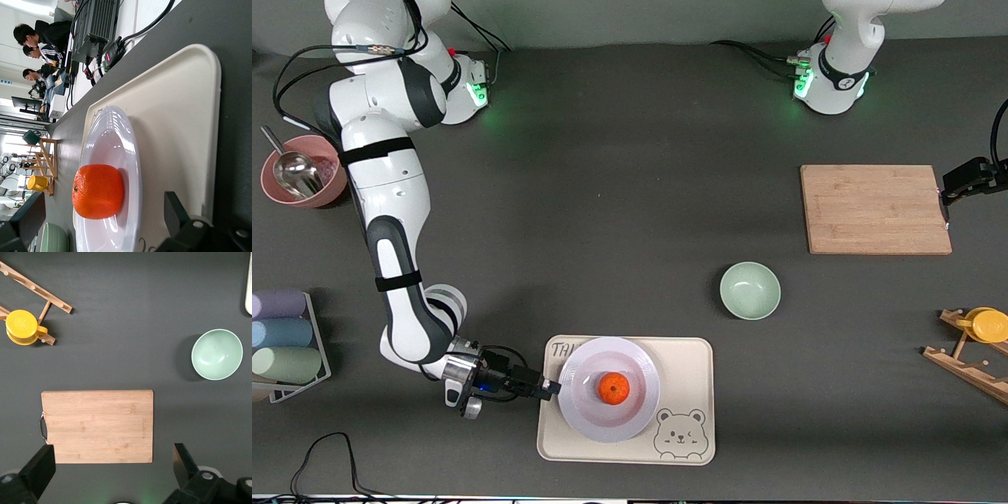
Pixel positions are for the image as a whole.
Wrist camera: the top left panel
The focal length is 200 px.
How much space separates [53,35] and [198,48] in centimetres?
265.0

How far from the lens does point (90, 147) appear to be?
0.33 m

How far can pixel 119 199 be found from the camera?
0.819ft

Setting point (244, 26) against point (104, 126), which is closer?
point (244, 26)

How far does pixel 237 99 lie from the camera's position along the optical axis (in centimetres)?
14.2

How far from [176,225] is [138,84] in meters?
0.19

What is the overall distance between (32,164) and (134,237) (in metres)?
1.05

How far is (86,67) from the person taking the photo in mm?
549

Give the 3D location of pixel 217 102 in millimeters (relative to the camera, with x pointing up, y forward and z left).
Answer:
(17, 155, -68)

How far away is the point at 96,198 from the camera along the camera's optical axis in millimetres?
234

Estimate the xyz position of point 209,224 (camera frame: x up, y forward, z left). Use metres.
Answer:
(-0.055, 0.115, -0.046)

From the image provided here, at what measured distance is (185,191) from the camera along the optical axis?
168 mm

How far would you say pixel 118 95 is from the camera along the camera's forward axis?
1.095ft

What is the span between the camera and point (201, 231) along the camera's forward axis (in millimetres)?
100

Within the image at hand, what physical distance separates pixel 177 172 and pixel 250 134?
0.232ft

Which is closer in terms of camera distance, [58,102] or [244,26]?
[244,26]

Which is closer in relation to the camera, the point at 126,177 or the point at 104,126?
the point at 126,177

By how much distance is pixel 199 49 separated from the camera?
17.1cm

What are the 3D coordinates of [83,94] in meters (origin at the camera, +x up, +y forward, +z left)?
(0.106, 0.675, 0.142)

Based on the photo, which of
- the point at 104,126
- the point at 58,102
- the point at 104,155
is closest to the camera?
the point at 104,126

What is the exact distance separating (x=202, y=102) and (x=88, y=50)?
0.43m

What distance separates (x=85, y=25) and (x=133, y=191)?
0.42m

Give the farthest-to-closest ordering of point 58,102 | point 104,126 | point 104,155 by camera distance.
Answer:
point 58,102 → point 104,155 → point 104,126
